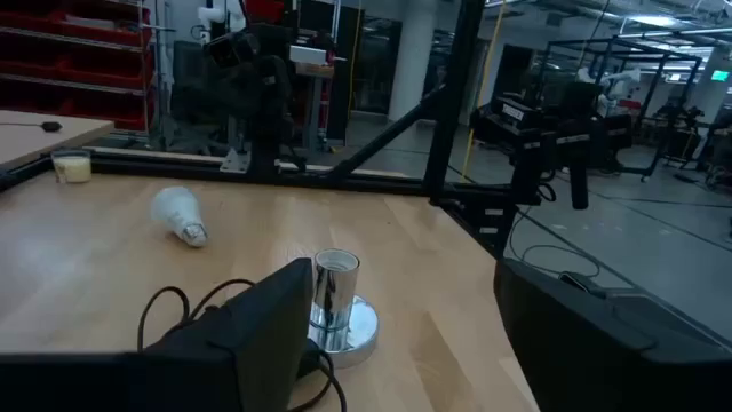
1. Would you say point x=673, y=104 or point x=491, y=364 is farther from the camera?
point x=673, y=104
2. Tell me if point x=503, y=188 is farther away than point x=647, y=78. Yes or no?
no
3. What's the depth to point x=337, y=346?
~0.333 meters
4. Compute the depth of point x=412, y=45 in camera coordinates.
~4.797 meters
5. From where this photo was taken, how far away is point x=654, y=330?
~0.064 meters
